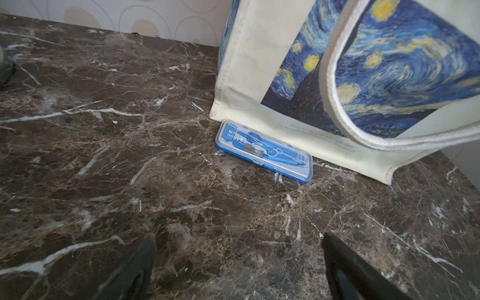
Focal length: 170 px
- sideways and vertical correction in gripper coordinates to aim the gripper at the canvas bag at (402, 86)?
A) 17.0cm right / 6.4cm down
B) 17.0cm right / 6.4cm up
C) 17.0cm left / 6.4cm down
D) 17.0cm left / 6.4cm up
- B
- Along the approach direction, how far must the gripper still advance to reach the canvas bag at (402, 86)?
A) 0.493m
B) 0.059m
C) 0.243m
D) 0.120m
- D
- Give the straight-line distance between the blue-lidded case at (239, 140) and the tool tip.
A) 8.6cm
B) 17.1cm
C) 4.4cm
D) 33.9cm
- B
